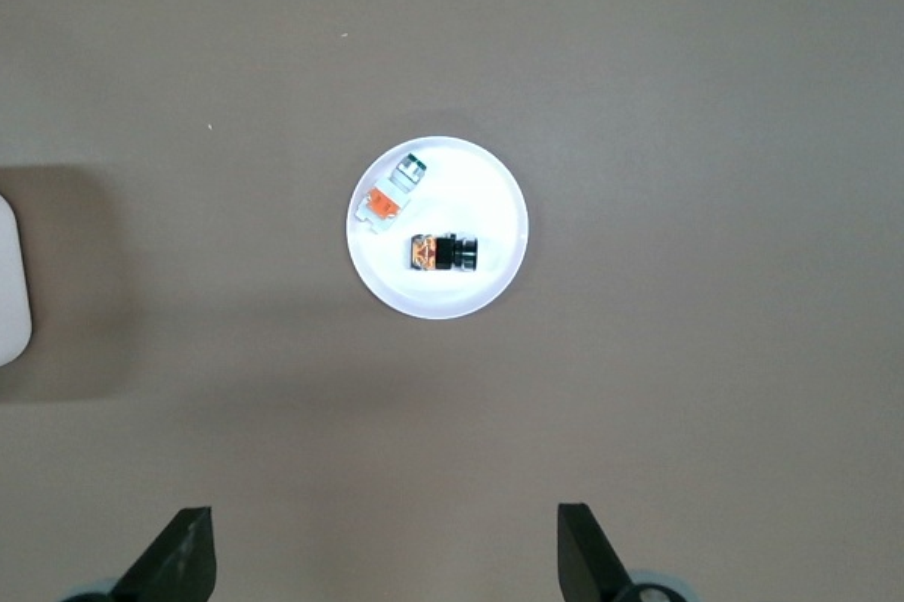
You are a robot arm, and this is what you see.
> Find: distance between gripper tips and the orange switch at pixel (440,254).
44.1 cm
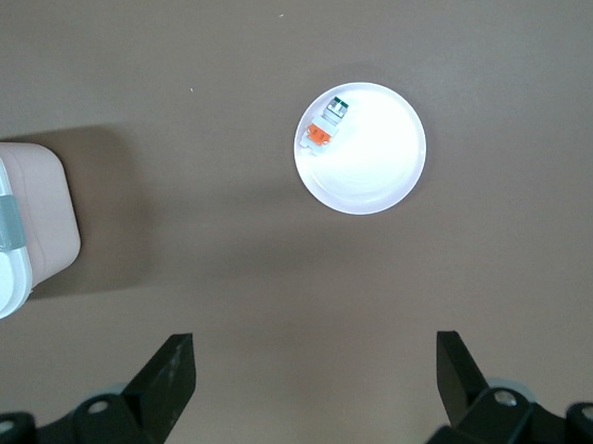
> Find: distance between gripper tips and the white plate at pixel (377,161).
43.9 cm
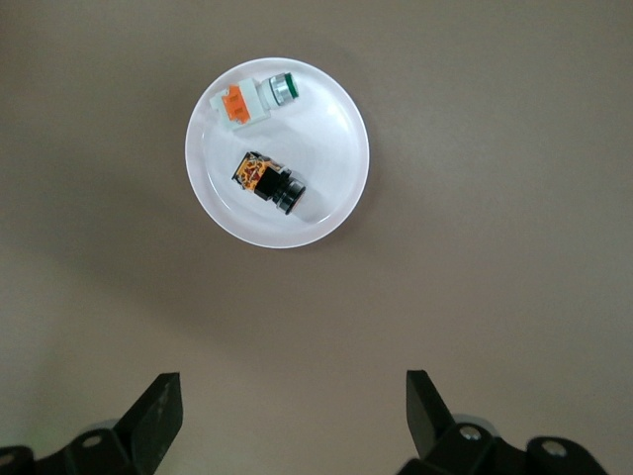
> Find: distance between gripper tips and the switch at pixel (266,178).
24.1 cm
